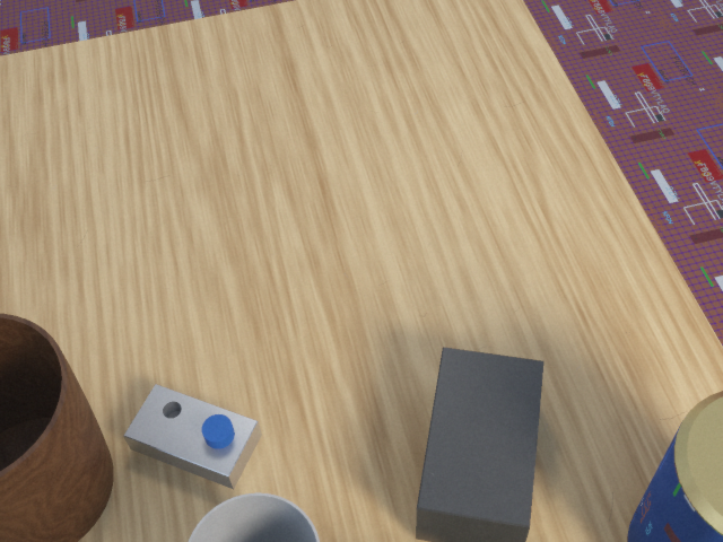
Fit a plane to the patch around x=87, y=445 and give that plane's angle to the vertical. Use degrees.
2
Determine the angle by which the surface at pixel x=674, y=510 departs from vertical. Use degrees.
0
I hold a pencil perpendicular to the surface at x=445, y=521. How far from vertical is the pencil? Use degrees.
90
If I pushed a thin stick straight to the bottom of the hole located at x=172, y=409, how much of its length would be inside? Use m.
0.011
